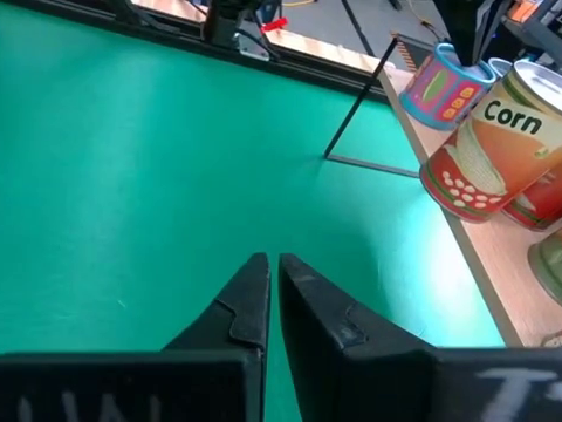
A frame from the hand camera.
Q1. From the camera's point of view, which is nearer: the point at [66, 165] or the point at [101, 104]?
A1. the point at [66, 165]

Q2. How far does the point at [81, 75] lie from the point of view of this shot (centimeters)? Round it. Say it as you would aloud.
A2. forty-six centimetres

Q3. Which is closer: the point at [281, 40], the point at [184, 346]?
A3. the point at [184, 346]

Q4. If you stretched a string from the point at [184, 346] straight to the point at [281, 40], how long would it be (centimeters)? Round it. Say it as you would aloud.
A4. seventy-two centimetres

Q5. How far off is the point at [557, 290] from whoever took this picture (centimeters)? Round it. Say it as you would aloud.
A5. twenty-eight centimetres

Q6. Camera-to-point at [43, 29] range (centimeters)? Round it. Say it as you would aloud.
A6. forty-nine centimetres

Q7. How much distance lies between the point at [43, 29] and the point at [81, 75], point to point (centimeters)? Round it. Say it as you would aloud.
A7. eleven centimetres

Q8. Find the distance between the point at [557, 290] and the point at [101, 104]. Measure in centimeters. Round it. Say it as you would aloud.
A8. forty-seven centimetres

